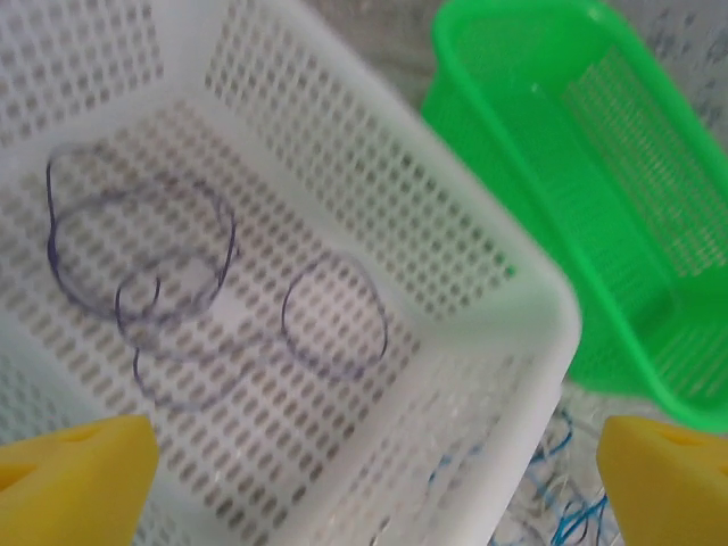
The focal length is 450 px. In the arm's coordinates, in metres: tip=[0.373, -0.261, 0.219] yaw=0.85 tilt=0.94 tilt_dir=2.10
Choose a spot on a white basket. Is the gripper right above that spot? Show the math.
White basket: at (455, 228)
Going straight down, the gripper lands at: (243, 464)
Error right in the picture ≈ 0.103 m
Error up in the picture ≈ 0.136 m
Picture right, in the arm's axes = (cos(yaw), sin(yaw)) = (cos(0.85), sin(0.85)) = (0.660, 0.751)
Picture up, in the arm's axes = (-sin(yaw), cos(yaw)) = (-0.751, 0.660)
Move = error right × picture right + error up × picture up = 0.103 × (0.660, 0.751) + 0.136 × (-0.751, 0.660) = (-0.034, 0.167) m
Goal = tip + move = (0.373, -0.261) + (-0.034, 0.167) = (0.339, -0.094) m
Length of the move = √((-0.034)² + 0.167²) = 0.170 m
Lined up (within 0.02 m)? 0.170 ≥ 0.02, so no
